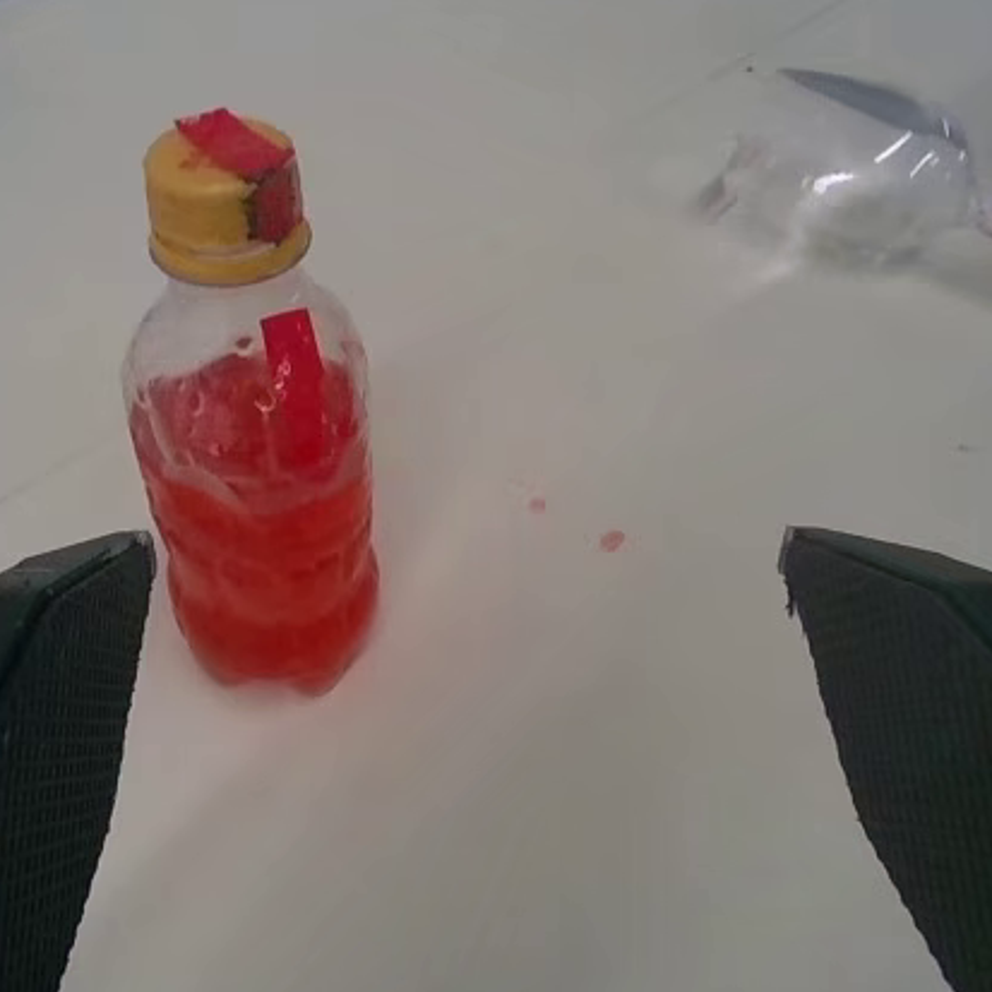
Operator: At a 40 millimetres opening, is the bottle too wide for the gripper fingers?
[1] Yes [2] No
Robot: [1] Yes
Operator: For the yellow cap seen at (x=212, y=224) to reach the location of the bottle seen at (x=243, y=366), what distances along the camera's left/right, up/down and forward/back are needed?
[1] 2 millimetres to the right, then 24 millimetres down, then 23 millimetres forward [2] 2 millimetres to the right, then 24 millimetres up, then 23 millimetres forward
Robot: [1] 2 millimetres to the right, then 24 millimetres down, then 23 millimetres forward
